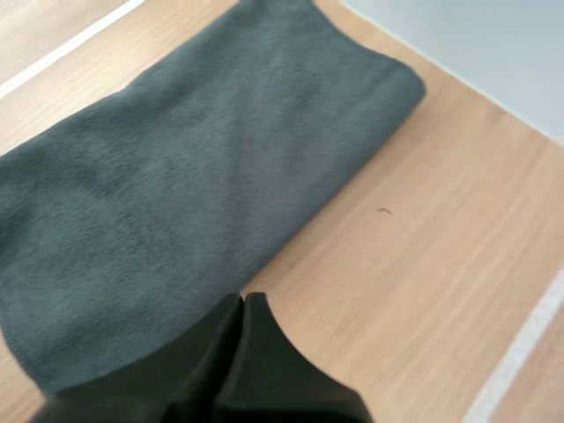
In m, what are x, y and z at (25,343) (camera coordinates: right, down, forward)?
(-0.166, 0.082, 0.216)

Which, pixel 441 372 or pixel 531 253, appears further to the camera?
pixel 531 253

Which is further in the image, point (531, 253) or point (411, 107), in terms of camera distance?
point (411, 107)

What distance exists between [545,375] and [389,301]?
11.0 centimetres

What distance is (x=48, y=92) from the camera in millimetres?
299

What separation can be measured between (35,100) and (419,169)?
13.18 inches

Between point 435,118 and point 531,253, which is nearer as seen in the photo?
point 531,253

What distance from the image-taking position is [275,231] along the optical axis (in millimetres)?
245

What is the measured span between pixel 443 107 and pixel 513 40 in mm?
89

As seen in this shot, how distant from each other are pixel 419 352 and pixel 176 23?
1.163 feet

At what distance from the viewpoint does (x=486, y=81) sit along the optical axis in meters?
0.296

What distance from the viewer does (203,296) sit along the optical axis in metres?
0.229

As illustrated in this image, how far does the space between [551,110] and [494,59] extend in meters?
0.064

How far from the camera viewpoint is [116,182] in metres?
0.258

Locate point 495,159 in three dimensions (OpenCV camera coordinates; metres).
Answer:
(0.173, -0.045, 0.279)

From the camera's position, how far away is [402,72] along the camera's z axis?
0.929ft

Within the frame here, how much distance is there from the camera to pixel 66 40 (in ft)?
1.049

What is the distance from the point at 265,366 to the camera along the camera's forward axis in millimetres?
67

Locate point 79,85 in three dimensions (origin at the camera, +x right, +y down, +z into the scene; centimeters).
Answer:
(-18.4, -11.5, 30.2)

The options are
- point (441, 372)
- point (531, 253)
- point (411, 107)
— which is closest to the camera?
point (441, 372)

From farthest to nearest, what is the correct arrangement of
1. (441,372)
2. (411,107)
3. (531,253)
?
(411,107)
(531,253)
(441,372)

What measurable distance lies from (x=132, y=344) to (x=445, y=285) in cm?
21.7

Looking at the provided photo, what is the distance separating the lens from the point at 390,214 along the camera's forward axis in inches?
10.32
